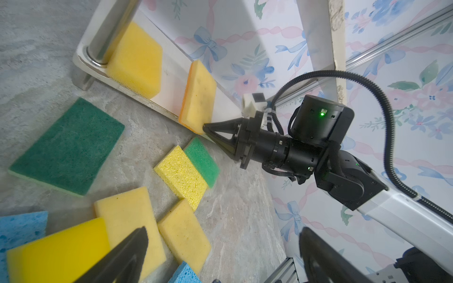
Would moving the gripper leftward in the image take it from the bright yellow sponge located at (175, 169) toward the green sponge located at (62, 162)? Yes.
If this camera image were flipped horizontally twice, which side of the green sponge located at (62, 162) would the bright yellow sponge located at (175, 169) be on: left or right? Right.
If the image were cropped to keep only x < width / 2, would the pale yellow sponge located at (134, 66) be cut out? No.
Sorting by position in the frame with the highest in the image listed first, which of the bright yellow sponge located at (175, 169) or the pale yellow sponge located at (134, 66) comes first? The pale yellow sponge.
